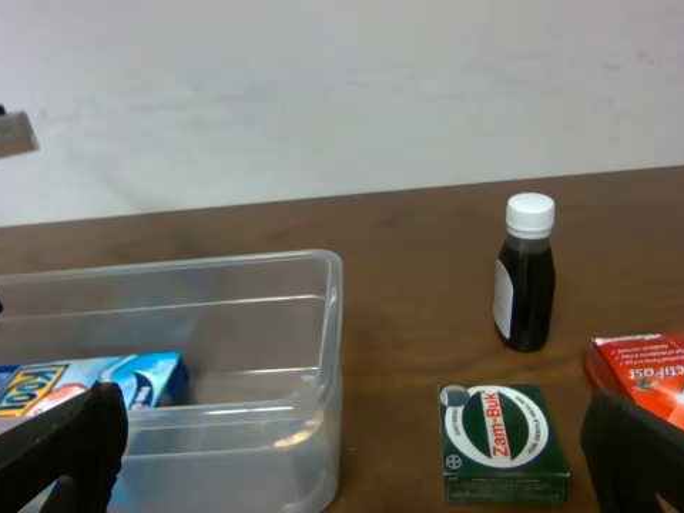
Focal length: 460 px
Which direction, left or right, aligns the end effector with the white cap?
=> Right
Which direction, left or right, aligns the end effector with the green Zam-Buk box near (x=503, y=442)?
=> Right
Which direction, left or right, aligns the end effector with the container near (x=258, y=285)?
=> Left
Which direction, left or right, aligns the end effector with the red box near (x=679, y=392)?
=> Right
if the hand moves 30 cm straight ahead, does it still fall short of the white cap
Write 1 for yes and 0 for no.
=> 0
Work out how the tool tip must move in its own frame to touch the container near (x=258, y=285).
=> 6.4 cm left, 7.6 cm down, 20.0 cm forward
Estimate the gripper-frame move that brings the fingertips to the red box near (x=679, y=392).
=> 17.9 cm right, 10.3 cm down, 12.8 cm forward
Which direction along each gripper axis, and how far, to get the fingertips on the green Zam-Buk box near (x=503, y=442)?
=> 8.0 cm right, 12.4 cm down, 11.3 cm forward
